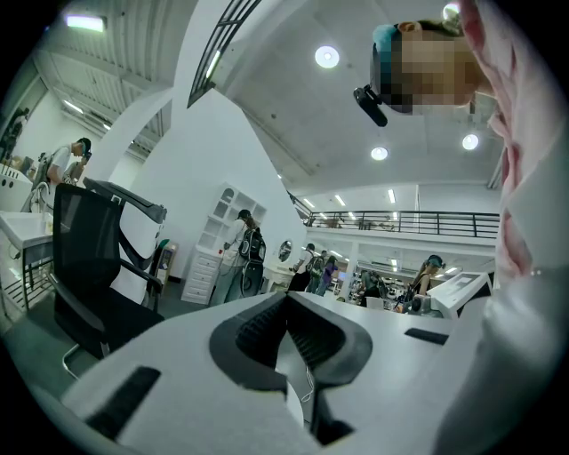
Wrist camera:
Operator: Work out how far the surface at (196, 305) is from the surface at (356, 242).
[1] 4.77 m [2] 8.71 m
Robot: [1] 4.77 m
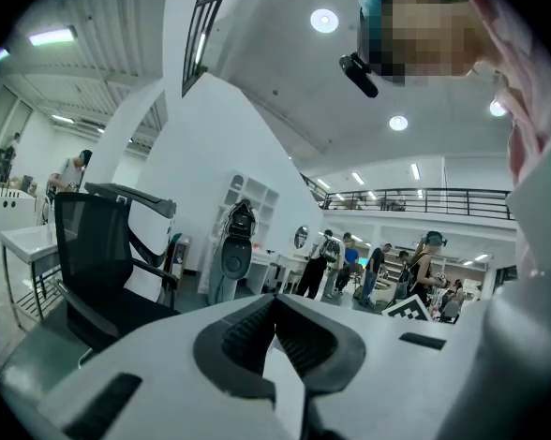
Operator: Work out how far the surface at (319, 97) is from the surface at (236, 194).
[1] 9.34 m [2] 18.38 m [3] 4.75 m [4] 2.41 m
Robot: [3] 4.75 m
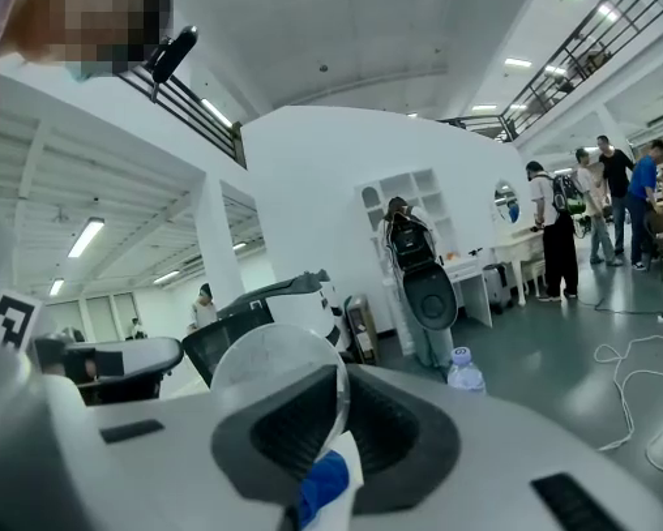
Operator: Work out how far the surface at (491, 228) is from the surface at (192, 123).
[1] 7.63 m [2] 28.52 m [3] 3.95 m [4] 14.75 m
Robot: [3] 3.95 m
